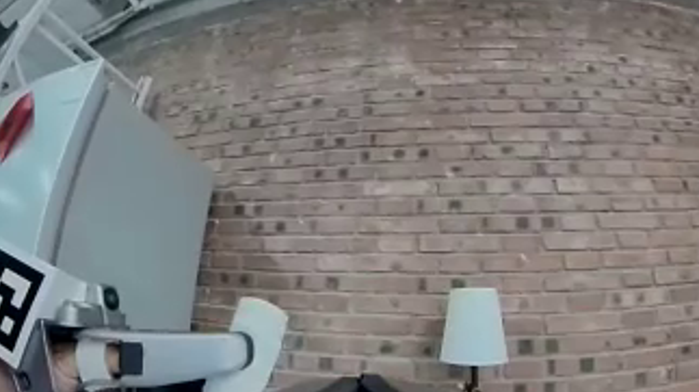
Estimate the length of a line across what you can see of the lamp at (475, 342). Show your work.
Real span ≈ 14.1 cm
Opposite edges: (444, 342), (505, 342)
Span in the image = 505 - 444 = 61 px
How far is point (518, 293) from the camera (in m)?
0.867
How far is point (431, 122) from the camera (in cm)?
106.6
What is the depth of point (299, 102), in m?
1.186
